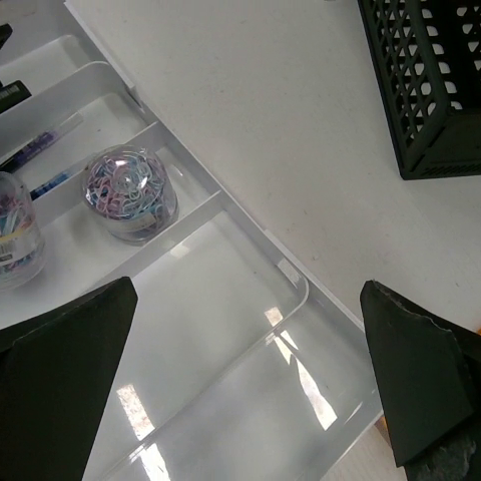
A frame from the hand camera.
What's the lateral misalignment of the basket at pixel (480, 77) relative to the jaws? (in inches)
8.2 in to the right or so.

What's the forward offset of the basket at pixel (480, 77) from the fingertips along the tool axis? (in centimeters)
Approximately 27.2 cm.

